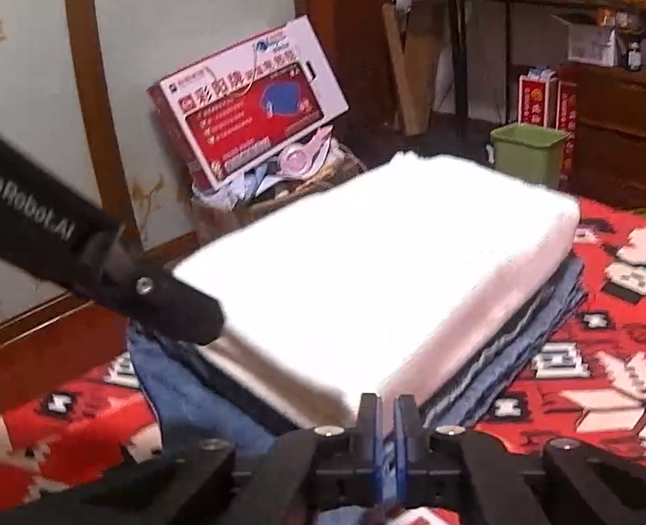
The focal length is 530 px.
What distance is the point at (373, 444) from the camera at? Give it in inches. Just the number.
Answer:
3.9
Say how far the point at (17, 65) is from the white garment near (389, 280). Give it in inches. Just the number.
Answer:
49.6
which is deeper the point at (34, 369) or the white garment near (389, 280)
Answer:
point at (34, 369)
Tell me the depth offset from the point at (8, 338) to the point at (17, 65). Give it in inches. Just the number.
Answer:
-7.3
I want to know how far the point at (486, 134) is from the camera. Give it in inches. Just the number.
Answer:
89.7
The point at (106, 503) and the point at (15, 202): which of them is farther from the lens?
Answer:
point at (15, 202)
